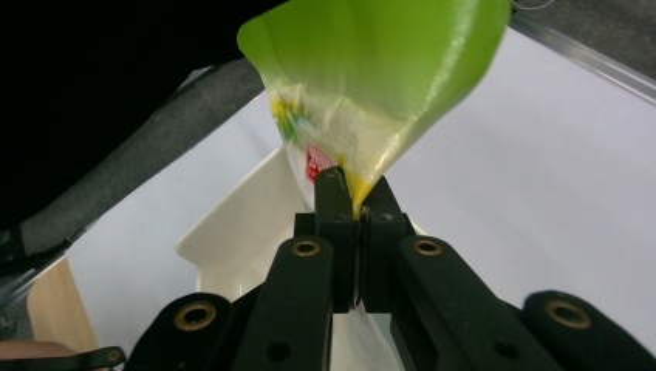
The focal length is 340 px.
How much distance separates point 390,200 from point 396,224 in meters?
0.012

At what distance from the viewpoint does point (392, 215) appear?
0.268ft

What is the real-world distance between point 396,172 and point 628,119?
196mm

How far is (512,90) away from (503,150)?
6.8 cm

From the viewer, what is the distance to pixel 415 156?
0.319 metres

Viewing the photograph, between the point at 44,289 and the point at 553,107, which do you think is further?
the point at 44,289

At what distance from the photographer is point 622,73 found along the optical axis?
0.299 m

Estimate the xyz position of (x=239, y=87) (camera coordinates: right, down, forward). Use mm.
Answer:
(-341, -378, 1297)

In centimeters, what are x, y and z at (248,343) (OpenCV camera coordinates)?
(-1.2, 2.3, 4.9)

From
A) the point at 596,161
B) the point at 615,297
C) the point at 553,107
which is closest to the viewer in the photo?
the point at 615,297

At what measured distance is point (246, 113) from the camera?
1.265ft

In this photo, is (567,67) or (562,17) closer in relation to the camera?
(567,67)

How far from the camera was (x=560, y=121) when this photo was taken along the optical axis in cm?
29.5

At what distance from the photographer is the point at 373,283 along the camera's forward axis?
8.2 cm

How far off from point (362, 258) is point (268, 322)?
1.39 inches

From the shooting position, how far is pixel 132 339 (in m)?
0.310

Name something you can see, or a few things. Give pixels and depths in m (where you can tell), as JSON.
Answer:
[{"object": "pouch", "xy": [372, 85]}, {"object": "tray", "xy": [240, 224], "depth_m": 0.258}]

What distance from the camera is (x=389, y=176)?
318 mm
